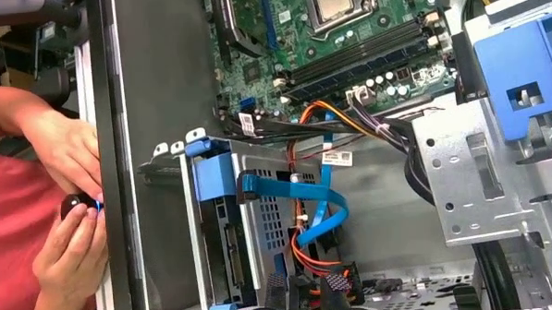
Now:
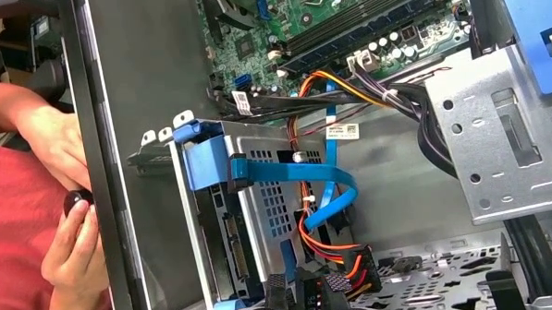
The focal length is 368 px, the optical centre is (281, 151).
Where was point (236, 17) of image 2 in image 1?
[247, 45]
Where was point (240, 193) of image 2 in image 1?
[242, 206]
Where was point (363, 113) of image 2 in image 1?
[357, 143]
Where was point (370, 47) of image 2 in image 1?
[367, 83]
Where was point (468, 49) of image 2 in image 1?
[453, 93]
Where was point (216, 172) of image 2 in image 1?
[222, 185]
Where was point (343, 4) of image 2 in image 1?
[345, 42]
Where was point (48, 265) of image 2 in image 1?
[41, 263]
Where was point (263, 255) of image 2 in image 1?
[259, 265]
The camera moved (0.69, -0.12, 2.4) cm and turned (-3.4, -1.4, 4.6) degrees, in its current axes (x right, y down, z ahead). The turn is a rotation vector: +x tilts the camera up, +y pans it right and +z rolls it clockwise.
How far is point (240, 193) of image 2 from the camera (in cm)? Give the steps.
Same point in image 1: (242, 206)
Lens distortion: small
Corrected for the turn = (242, 206) rotated by (3.4, 1.4, -4.6) degrees = (255, 186)
Disparity in x = 255 − 240 = 15 px
Pixels from centre = 255 − 281 = -26 px
Depth = (focal length × move right − pixels from centre × move ahead) / disparity = (368 × 0.69 − (-26) × 2.4) / 15 = (253.92 − (-62.4)) / 15 = 316.32 / 15 = 21.1 cm
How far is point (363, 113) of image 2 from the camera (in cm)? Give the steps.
Same point in image 1: (357, 143)
Lens distortion: small
Corrected for the turn = (357, 143) rotated by (3.4, 1.4, -4.6) degrees = (365, 115)
Disparity in x = 365 − 363 = 2 px, too small to triangulate
Estimated depth ≈ 33.4 cm
